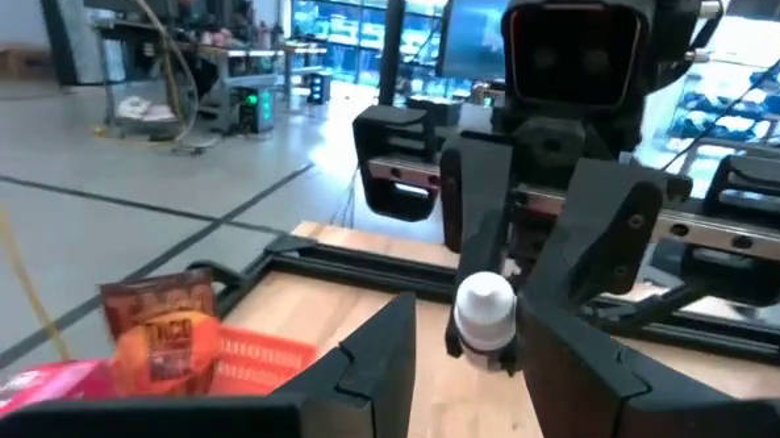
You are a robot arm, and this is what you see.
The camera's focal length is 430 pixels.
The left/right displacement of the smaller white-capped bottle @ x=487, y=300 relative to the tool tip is 0.5 centimetres right.
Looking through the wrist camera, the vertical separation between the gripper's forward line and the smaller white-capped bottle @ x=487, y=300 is 0.4 centimetres up.
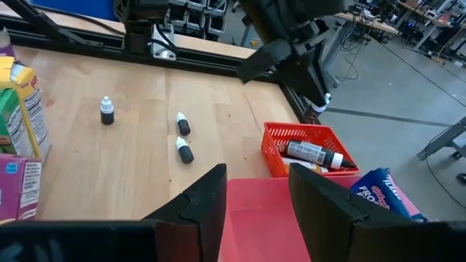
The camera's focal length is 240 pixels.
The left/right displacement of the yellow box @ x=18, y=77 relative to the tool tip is 22.3 centimetres left.
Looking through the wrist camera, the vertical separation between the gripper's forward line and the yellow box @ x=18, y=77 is 2.5 centimetres up.
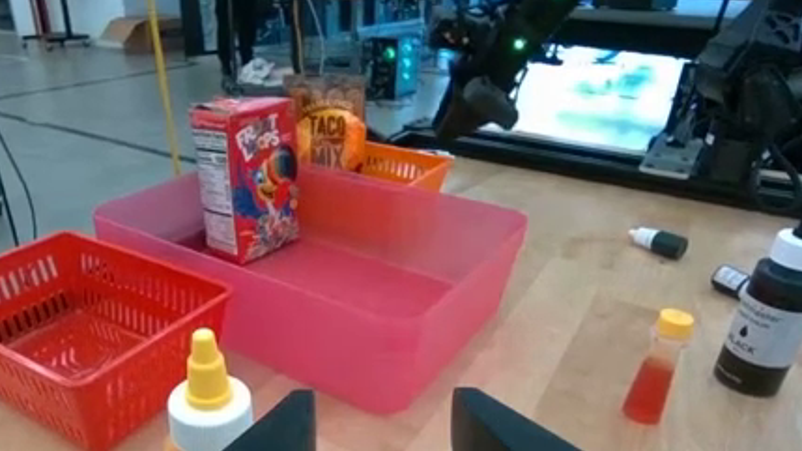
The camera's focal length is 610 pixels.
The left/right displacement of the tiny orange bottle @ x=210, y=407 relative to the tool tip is 4.6 centimetres left.
